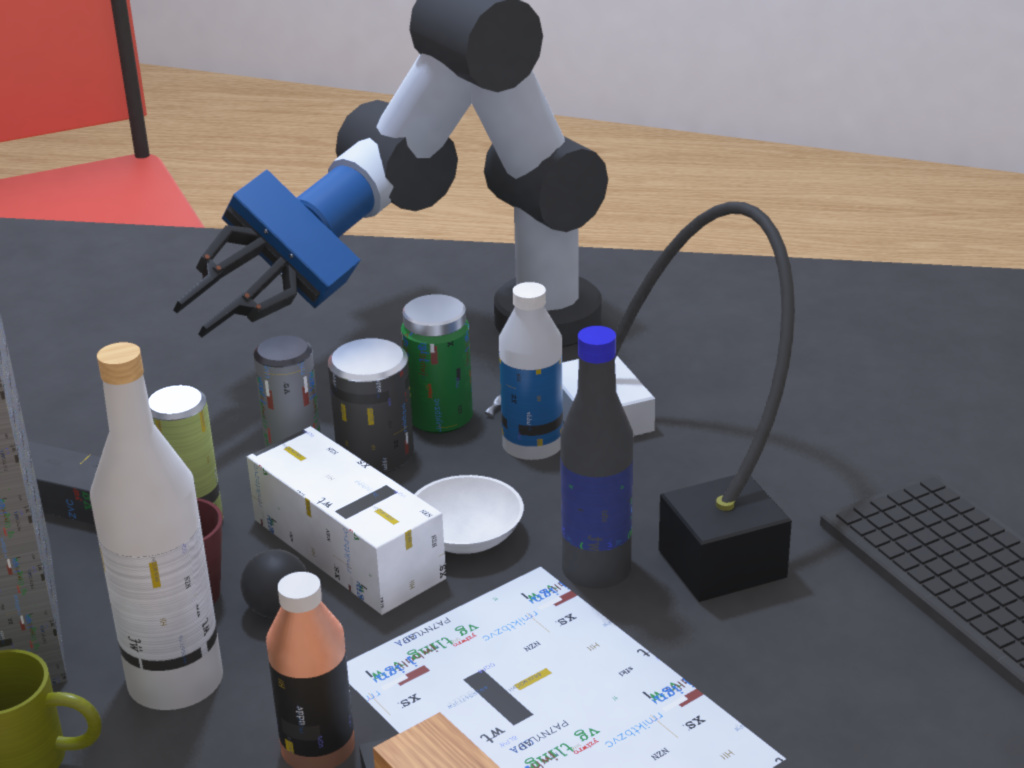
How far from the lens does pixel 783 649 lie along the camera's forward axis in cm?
133.1

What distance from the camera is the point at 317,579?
3.858ft

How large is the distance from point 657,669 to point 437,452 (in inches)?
14.49

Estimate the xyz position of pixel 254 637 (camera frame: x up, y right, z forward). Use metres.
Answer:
(-0.209, -0.212, 1.361)

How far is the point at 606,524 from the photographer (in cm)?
136.9

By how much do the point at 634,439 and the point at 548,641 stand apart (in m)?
0.308

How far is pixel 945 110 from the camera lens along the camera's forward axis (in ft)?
13.203

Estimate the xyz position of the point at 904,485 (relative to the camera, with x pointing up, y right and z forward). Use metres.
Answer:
(-0.092, 0.356, 1.496)

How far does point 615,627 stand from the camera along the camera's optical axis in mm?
1359

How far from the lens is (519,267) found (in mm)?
1742

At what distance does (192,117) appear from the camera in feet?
14.680

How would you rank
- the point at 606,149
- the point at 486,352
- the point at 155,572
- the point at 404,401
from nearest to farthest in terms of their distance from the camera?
the point at 155,572 → the point at 404,401 → the point at 486,352 → the point at 606,149

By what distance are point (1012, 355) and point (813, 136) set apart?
2554 millimetres

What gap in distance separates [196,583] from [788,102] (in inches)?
125.15

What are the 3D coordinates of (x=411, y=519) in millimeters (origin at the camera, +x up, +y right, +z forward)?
(-113, -84, 1376)

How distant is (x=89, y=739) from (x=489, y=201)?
2852 millimetres

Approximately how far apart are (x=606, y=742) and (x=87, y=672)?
0.423 meters

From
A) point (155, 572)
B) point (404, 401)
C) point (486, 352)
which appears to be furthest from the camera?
point (486, 352)

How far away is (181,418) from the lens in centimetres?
140.8

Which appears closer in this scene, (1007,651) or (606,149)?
(1007,651)

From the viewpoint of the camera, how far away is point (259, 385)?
1.502m

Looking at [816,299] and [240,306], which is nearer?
[240,306]
